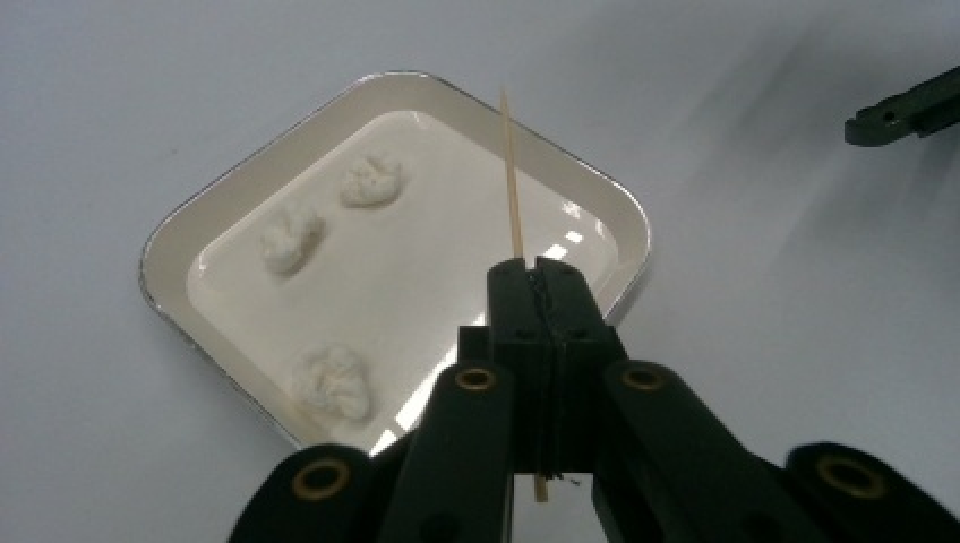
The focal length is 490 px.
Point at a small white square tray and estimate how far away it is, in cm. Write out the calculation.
Pixel: (386, 288)
Edges: (231, 380), (494, 111)
Size in the image = sqrt((494 - 231)^2 + (380 - 111)^2) = 376 px
Physical size: about 15.0 cm
Depth = focal length * physical size / size in the image = 490 * 15.0 / 376 = 19.5 cm
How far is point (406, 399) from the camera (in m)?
0.17
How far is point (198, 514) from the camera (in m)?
0.15
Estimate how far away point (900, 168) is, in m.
0.24
